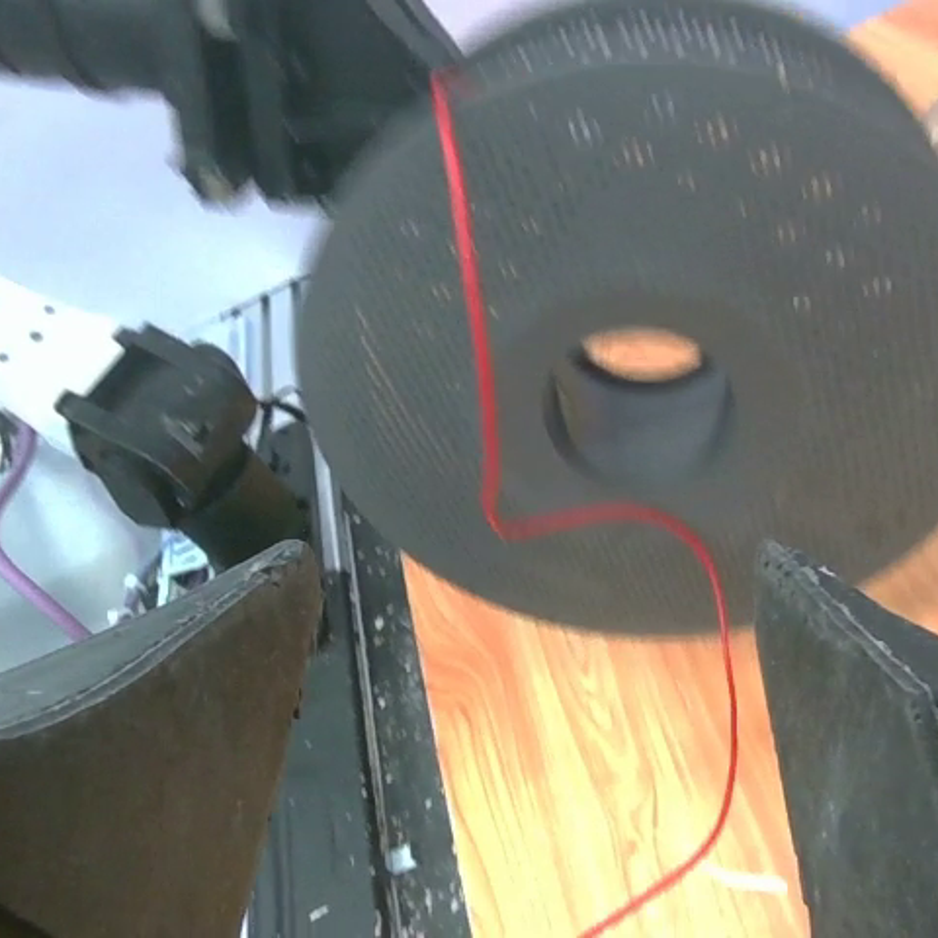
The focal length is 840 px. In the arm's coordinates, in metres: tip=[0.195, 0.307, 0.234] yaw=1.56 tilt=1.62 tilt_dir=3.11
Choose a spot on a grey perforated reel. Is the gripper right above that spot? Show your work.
Grey perforated reel: pixel (716, 204)
Spot straight below the gripper: (758, 912)
Offset right in the image ≈ 0.046 m (as if seen from straight overhead; perspective puts the point's pixel left of the landing spot)
Offset up in the image ≈ 0.085 m
Image right, in the arm's axes = (cos(yaw), sin(yaw)) = (cos(1.56), sin(1.56)) = (0.011, 1.000)
Image up, in the arm's axes = (-sin(yaw), cos(yaw)) = (-1.000, 0.011)
Move = offset right * image right + offset up * image up = 0.046 * (0.011, 1.000) + 0.085 * (-1.000, 0.011) = (-0.084, 0.047) m
New position = tip + move = (0.195, 0.307) + (-0.084, 0.047) = (0.111, 0.354) m
Distance to move = sqrt((-0.084)^2 + 0.047^2) = 0.096 m
Lined up (within 0.02 m)? 0.096 >= 0.02, so no
